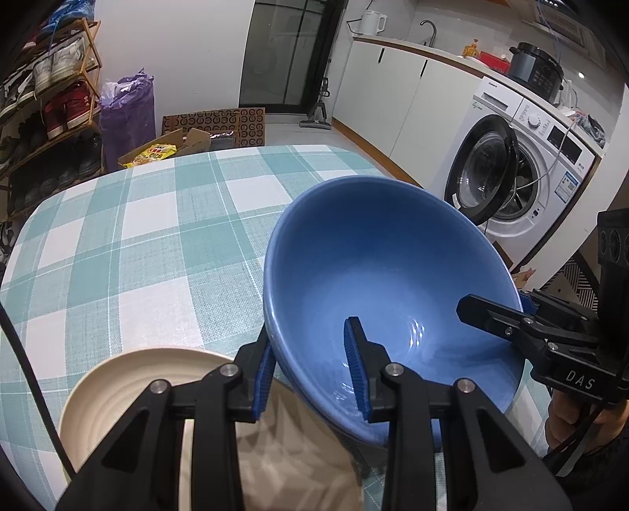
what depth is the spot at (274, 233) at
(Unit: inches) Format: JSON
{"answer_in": 4.4}
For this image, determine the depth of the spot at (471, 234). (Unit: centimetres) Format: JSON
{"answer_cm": 15.7}
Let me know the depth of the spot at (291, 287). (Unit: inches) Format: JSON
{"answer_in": 5.1}
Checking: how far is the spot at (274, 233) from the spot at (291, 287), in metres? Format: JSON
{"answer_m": 0.034}
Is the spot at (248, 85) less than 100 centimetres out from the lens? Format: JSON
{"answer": false}
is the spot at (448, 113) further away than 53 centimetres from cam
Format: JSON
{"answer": true}
